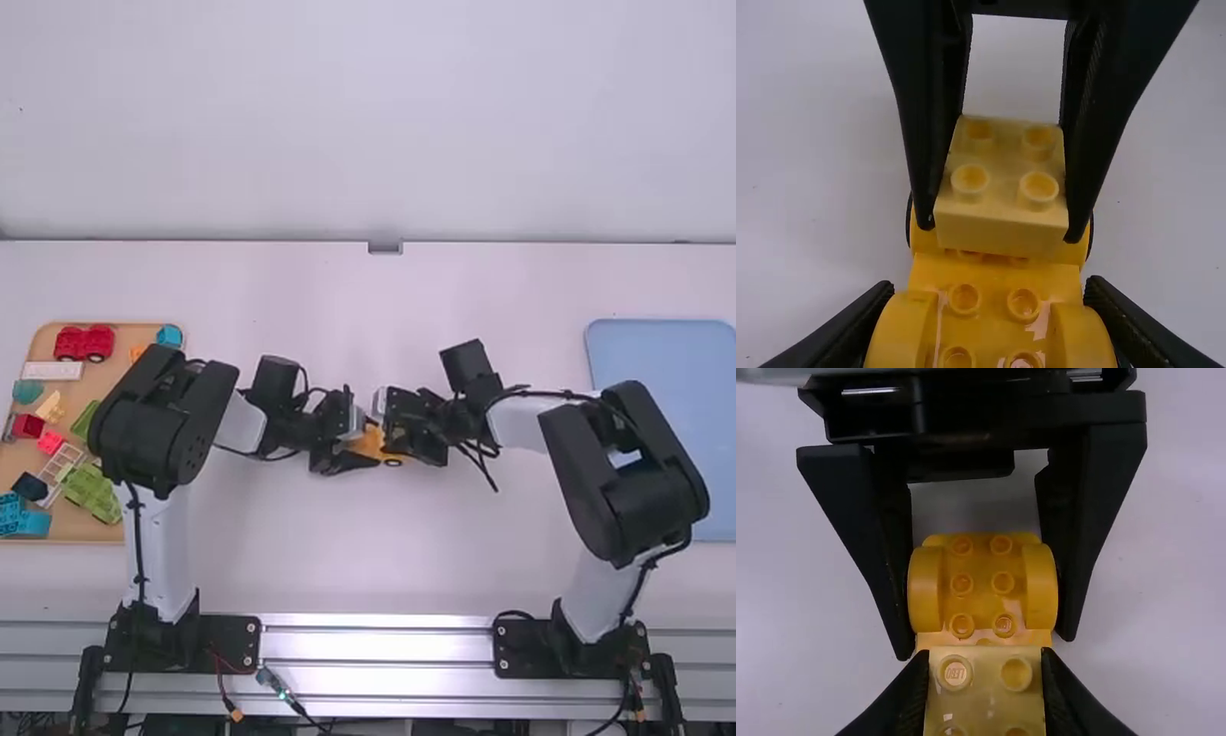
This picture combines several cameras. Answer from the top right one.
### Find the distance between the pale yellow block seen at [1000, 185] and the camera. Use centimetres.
approx. 7.5 centimetres

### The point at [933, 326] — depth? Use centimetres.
approx. 7.7 centimetres

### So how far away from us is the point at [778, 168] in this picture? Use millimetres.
approx. 139 millimetres

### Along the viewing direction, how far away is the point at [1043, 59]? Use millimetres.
approx. 212 millimetres

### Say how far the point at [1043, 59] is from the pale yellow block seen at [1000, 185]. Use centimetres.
approx. 16.8 centimetres

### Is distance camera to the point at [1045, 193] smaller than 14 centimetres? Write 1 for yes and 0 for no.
1

